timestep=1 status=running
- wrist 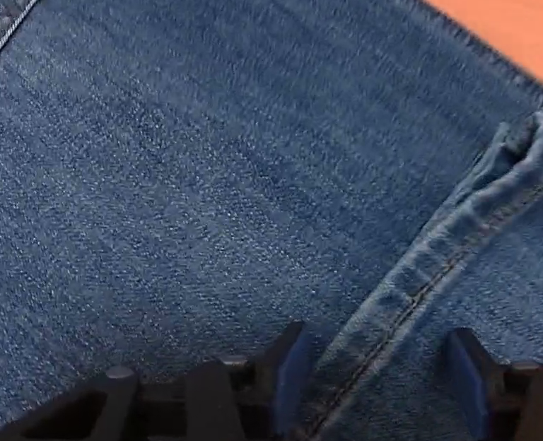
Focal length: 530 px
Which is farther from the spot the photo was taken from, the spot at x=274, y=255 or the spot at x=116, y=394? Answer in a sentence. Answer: I think the spot at x=274, y=255.
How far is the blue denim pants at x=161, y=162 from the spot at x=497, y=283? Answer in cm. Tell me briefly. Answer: Somewhere around 10.6 cm.
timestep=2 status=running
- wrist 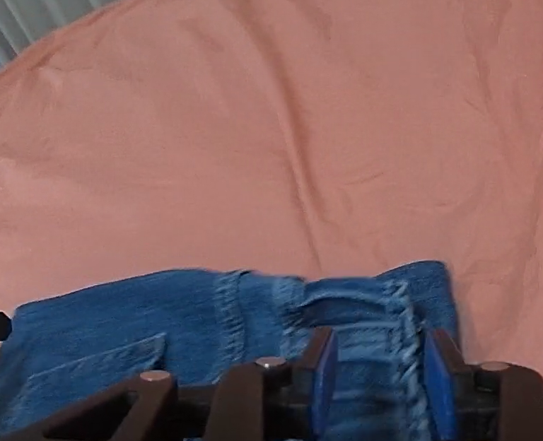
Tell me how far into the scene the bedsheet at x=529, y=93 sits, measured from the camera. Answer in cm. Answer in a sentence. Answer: That's 30.7 cm.
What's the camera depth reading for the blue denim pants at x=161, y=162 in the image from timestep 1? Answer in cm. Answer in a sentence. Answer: It's 15.9 cm away.
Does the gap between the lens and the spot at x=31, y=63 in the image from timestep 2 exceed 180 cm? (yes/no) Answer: no
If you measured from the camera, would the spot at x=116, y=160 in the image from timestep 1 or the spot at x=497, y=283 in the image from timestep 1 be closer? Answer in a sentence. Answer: That would be the spot at x=497, y=283 in the image from timestep 1.
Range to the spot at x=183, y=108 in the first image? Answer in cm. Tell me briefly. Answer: 16.5 cm, roughly.
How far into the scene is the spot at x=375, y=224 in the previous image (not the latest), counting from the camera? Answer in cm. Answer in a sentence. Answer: I'd say 14.9 cm.
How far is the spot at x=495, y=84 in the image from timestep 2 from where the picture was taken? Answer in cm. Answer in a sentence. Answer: I'd estimate 32.5 cm.
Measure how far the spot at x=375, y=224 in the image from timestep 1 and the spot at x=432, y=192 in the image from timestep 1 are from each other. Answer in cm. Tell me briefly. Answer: Around 2.0 cm.
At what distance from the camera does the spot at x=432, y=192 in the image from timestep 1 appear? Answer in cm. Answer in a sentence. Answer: That's 15.1 cm.
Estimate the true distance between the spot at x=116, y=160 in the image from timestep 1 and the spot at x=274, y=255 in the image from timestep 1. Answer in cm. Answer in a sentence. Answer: It's about 5.9 cm.
